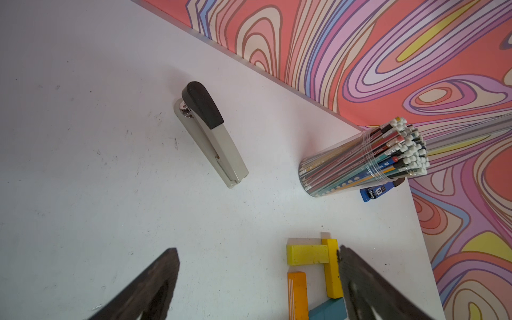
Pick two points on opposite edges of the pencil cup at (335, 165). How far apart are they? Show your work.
Actual size ≈ 14.5 cm
Endpoints: (298, 173), (378, 156)
Apparent size = sqrt((378 - 298)^2 + (173 - 156)^2) = 82 px
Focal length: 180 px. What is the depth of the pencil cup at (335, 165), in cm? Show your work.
Depth = focal length * actual size / apparent size = 180 * 14.5 / 82 = 31.8 cm
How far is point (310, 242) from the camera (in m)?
0.333
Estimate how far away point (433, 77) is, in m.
0.439
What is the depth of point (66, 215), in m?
0.180
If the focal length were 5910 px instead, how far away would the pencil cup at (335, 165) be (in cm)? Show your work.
Depth = focal length * actual size / apparent size = 5910 * 14.5 / 82 = 1045.1 cm
